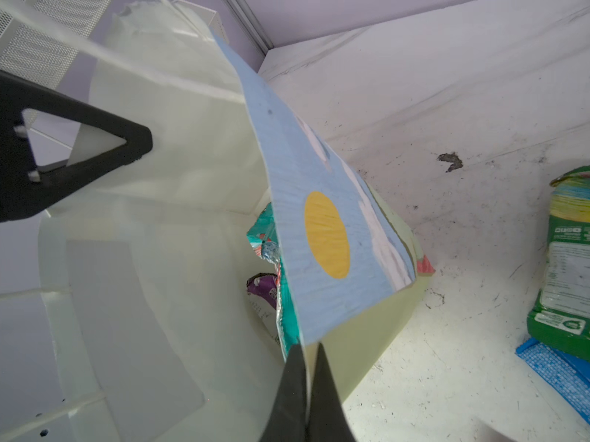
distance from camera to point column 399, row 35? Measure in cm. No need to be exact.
44 cm
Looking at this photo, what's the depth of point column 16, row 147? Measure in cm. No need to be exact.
12 cm
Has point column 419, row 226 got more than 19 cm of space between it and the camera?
yes
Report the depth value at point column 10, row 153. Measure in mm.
122 mm
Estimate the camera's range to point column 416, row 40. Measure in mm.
415 mm
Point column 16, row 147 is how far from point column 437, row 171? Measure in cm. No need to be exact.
38 cm
